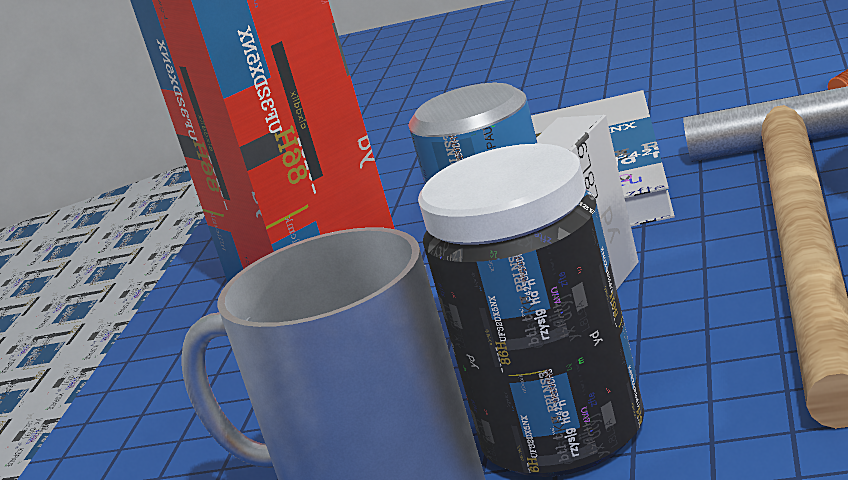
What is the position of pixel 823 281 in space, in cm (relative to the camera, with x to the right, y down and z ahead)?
(17.4, 1.8, 63.3)

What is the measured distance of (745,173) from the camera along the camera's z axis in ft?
2.708

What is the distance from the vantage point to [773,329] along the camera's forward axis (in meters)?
0.657

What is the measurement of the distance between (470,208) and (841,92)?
0.364m

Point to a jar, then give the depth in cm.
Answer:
(532, 309), 55.7 cm

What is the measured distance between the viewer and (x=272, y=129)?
78.1 centimetres

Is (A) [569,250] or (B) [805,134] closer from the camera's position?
(A) [569,250]

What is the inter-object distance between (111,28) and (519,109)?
312.8 cm

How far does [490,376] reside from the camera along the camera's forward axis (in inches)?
22.70

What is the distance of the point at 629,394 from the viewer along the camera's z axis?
0.592 m

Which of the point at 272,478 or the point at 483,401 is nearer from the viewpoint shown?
the point at 483,401

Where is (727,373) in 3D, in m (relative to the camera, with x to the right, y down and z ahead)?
(0.132, 0.058, 0.633)

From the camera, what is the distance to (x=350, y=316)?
53.1cm

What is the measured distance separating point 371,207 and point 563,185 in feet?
0.951

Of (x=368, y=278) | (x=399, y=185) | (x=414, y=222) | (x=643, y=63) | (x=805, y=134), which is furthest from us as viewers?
(x=643, y=63)

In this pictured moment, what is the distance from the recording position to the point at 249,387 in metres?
0.563

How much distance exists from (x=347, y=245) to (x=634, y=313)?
173 mm

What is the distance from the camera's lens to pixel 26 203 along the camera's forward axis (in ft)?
12.048
